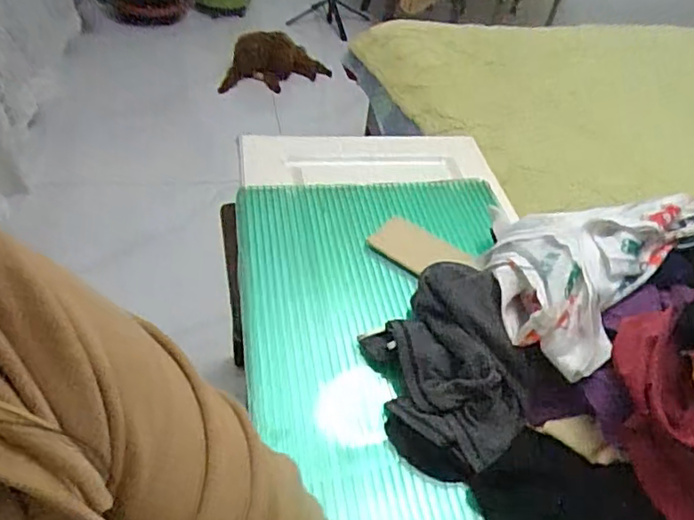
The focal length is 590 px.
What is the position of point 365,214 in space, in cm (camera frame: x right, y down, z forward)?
(2.6, -6.5, 82.6)

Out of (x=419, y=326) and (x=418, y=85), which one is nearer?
(x=419, y=326)

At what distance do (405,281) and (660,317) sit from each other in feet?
0.98

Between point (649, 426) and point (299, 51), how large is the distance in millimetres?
1489

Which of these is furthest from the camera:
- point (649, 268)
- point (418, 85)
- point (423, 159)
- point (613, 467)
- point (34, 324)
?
point (418, 85)

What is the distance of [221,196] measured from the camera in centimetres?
178.7

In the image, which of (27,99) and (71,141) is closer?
(27,99)

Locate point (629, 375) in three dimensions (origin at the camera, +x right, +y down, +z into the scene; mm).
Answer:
(274, 112, 569)

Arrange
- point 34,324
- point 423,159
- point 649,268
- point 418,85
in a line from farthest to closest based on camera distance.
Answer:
point 418,85 > point 423,159 > point 649,268 > point 34,324

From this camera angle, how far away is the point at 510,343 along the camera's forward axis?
2.068 feet

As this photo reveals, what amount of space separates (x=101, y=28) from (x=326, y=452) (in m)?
1.58

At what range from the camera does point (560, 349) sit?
0.61 meters

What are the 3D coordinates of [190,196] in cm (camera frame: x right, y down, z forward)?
(-49.4, -20.1, 185.4)

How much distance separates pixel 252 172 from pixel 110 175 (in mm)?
1151

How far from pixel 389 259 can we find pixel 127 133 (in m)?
1.36

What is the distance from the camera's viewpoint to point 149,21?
5.793 ft

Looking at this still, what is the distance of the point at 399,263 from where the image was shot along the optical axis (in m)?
0.78

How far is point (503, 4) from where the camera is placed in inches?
79.18

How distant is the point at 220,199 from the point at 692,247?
4.513ft

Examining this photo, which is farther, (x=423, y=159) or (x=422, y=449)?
(x=423, y=159)

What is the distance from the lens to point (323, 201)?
0.83 metres

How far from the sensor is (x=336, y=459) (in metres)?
0.68

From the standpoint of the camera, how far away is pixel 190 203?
1.87 m
